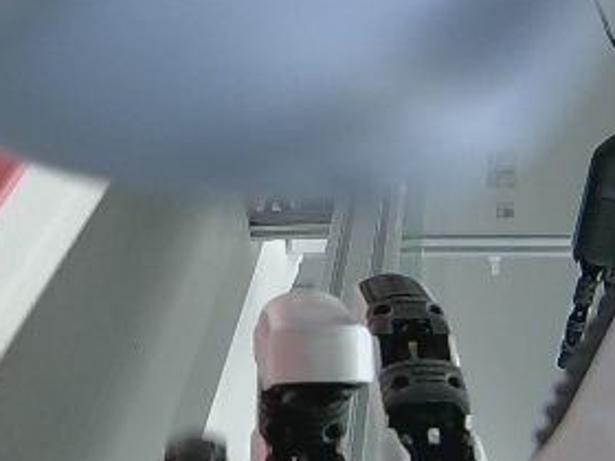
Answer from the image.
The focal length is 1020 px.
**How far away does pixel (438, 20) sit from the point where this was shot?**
5.1 in.

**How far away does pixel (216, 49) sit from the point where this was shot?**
4.9 in.

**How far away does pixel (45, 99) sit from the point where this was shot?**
5.2 in.

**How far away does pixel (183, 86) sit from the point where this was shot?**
5.0 in.

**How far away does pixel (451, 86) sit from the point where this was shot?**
5.3 in.

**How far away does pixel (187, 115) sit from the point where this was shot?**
5.1 in.

